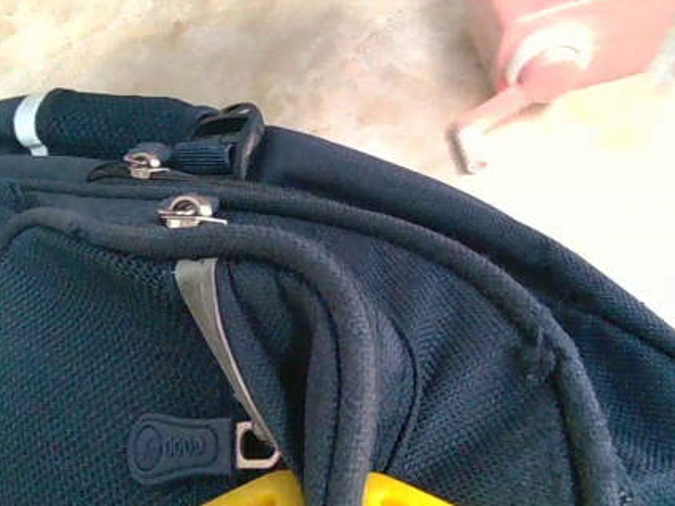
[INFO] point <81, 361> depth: 14.2 cm
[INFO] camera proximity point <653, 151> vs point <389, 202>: point <389, 202>
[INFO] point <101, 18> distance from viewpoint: 39.7 cm
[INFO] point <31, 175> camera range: 22.4 cm
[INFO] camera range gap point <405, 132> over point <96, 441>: 17.9 cm
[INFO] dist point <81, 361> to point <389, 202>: 9.6 cm
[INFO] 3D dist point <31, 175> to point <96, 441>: 12.8 cm
